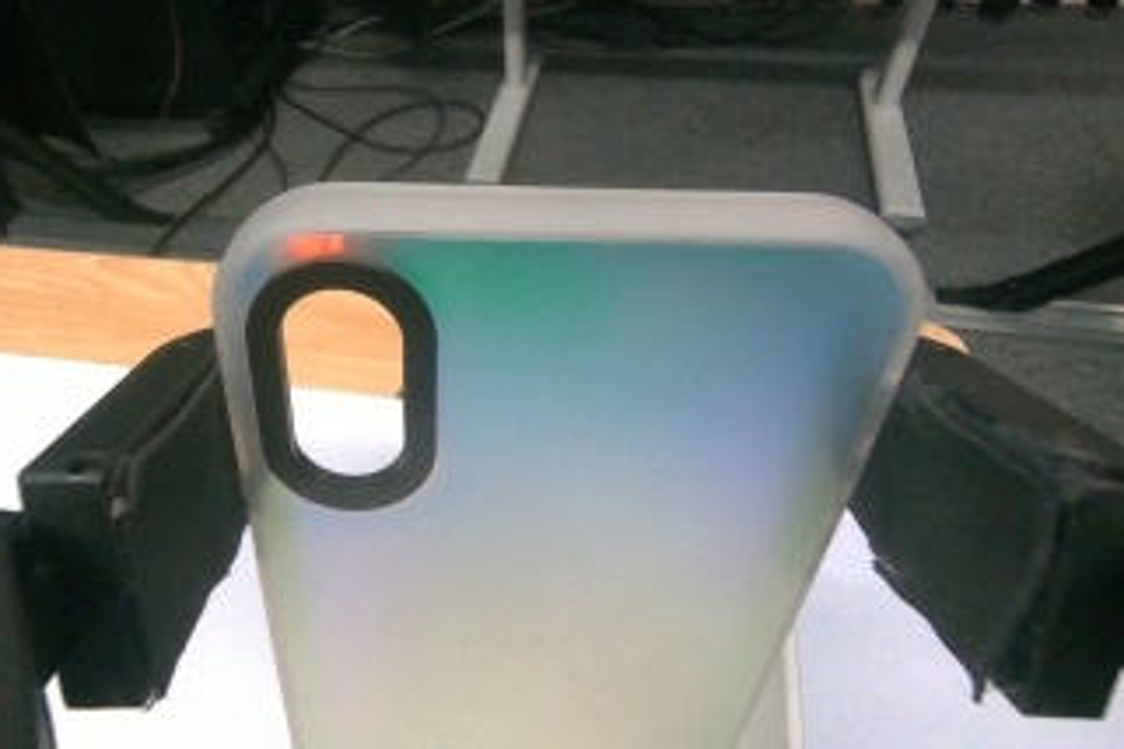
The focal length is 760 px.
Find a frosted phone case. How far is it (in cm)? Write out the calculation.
Location: (533, 589)
Endpoints: (243, 467), (859, 467)
Apparent span = 859 - 243 = 616 px
Physical span ≈ 6.7 cm
Depth = focal length × physical span / apparent span = 760 × 6.7 / 616 = 8.3 cm
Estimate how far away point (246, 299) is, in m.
0.072
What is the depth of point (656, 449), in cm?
8.1
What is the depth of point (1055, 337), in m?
1.139
